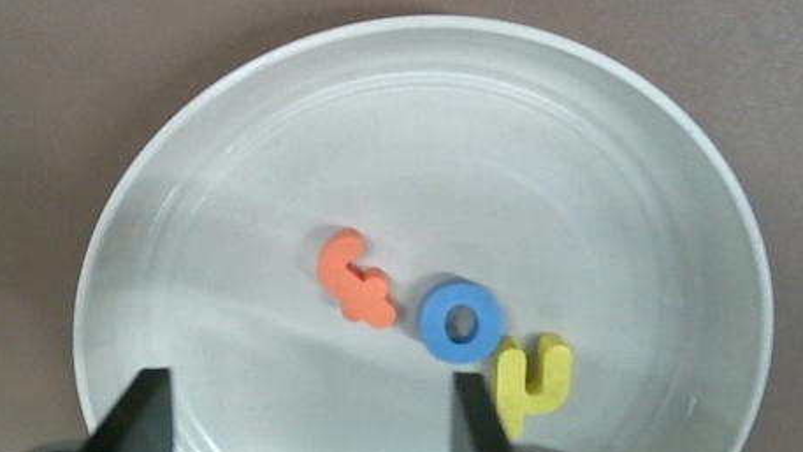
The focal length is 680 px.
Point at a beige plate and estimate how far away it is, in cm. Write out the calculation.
Position in the image: (673, 145)
Opposite edges: (76, 383), (746, 200)
Size in pixels = sqrt((746 - 76)**2 + (383 - 200)**2) = 695 px
Real size ~ 19.1 cm
Distance = focal length * real size / size in pixels = 680 * 19.1 / 695 = 18.7 cm
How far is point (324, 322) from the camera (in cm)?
21.1
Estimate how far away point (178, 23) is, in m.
0.19
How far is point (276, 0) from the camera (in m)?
0.19
